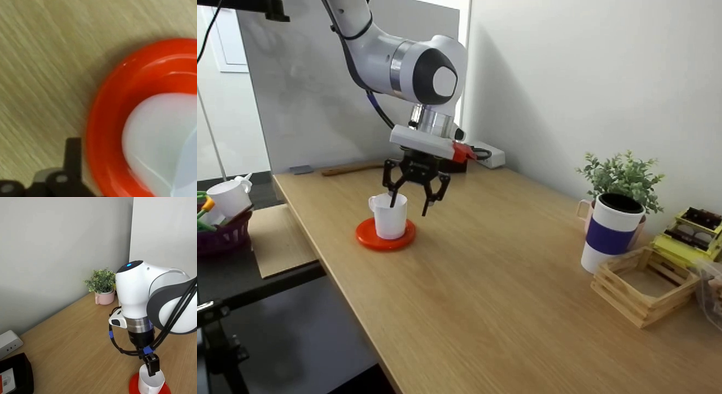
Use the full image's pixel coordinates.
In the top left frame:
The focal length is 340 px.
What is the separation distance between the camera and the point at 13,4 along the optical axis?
0.679 feet

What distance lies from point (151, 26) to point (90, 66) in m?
0.049

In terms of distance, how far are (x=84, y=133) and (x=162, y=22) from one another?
91 mm

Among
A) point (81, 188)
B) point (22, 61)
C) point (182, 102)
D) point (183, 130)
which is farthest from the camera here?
point (22, 61)

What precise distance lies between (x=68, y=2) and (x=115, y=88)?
0.062 m

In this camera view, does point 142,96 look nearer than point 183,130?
No

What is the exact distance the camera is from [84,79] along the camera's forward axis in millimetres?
222

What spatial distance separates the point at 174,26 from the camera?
0.233 m

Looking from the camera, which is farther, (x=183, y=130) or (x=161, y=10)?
(x=161, y=10)

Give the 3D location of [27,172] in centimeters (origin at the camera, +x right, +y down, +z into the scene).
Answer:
(-4.7, 5.0, 22.1)

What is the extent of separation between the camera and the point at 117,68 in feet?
0.716

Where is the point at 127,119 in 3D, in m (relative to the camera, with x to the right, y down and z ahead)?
(0.019, 0.014, 0.220)

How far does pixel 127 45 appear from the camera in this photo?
0.226 metres

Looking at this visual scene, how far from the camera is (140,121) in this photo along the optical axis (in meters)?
0.198

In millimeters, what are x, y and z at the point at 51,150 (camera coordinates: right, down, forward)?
(-31, 35, 223)

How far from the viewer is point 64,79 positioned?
219 millimetres

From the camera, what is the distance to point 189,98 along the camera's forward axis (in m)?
0.186

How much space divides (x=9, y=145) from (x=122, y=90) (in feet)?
0.269

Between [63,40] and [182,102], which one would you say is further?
[63,40]

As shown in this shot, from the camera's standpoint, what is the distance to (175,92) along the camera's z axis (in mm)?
217

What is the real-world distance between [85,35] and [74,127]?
6.0 centimetres

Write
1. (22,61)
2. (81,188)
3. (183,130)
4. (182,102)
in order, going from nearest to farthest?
(81,188), (183,130), (182,102), (22,61)
